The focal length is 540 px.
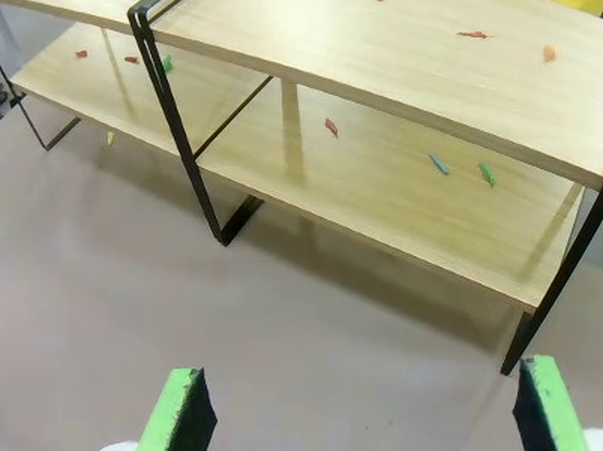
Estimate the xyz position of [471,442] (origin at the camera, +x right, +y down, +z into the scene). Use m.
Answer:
(0.180, 0.237, 0.534)

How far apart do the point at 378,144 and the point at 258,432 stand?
0.345 m

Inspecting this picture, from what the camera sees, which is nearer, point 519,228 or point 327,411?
point 519,228

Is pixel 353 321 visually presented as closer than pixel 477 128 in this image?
No

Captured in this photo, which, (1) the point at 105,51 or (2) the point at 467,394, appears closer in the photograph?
(2) the point at 467,394

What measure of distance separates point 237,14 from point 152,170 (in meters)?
0.424

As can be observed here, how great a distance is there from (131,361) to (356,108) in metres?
0.411

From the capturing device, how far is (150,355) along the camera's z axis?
2.094 ft

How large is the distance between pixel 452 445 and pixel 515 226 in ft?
0.803

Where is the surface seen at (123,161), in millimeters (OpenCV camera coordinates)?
(-287, -103, 839)

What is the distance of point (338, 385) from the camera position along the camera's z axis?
0.593m

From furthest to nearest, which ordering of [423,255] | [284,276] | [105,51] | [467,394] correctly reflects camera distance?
[105,51]
[284,276]
[467,394]
[423,255]

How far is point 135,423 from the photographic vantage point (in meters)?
0.590

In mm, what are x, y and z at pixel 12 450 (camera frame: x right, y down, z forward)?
(-368, 279, 575)

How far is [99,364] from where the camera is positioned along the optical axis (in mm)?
638

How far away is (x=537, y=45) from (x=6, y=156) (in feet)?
2.891

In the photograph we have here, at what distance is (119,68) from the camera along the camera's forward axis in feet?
2.381

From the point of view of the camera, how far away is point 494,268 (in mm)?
476

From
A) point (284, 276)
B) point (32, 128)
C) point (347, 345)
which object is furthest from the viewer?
point (32, 128)

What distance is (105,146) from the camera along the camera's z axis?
864mm

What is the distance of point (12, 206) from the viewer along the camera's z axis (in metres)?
0.813

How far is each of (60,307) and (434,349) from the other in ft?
1.620

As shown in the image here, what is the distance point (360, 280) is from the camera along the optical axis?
669 millimetres
